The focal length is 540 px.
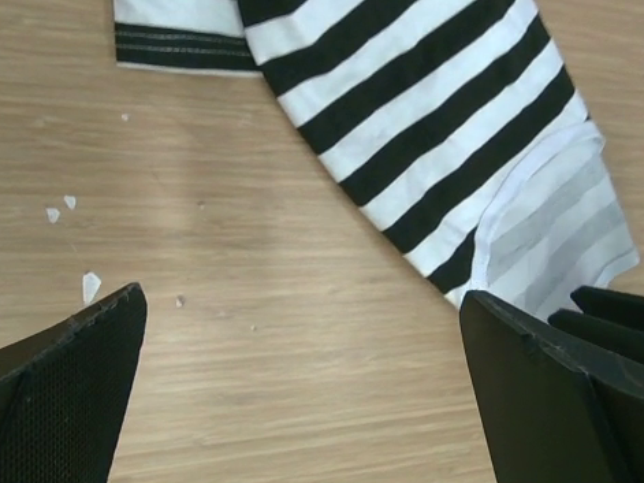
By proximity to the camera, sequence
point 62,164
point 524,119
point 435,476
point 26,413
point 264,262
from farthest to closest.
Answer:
point 435,476, point 524,119, point 264,262, point 62,164, point 26,413

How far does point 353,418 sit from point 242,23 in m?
0.242

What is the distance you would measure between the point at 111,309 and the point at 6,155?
0.594ft

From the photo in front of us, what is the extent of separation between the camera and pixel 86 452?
4.25 inches

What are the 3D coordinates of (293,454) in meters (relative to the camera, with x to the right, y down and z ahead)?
(-0.018, 0.130, 0.329)

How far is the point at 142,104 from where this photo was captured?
27.8 centimetres

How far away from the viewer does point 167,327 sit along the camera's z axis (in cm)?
29.4

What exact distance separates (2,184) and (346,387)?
0.223 meters

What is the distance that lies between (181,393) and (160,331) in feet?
0.123

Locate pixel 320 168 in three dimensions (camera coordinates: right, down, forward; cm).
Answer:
(-0.1, -4.3, 31.7)

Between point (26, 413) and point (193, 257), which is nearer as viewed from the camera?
point (26, 413)

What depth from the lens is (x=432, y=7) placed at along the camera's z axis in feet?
1.000

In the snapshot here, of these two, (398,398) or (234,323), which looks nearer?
(234,323)

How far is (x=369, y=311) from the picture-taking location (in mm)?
338

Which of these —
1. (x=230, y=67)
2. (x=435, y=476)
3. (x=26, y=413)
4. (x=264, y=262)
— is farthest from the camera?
(x=435, y=476)

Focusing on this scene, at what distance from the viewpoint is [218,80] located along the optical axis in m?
0.290

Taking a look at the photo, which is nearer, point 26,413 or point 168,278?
point 26,413

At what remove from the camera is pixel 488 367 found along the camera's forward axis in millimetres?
129

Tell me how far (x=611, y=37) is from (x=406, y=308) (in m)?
0.250

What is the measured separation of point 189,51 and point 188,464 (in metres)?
0.229

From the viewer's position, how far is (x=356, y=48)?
29.4cm

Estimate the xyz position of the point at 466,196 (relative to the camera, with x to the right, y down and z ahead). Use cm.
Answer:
(9.0, -2.8, 33.2)

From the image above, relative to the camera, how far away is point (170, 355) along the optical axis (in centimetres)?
29.7
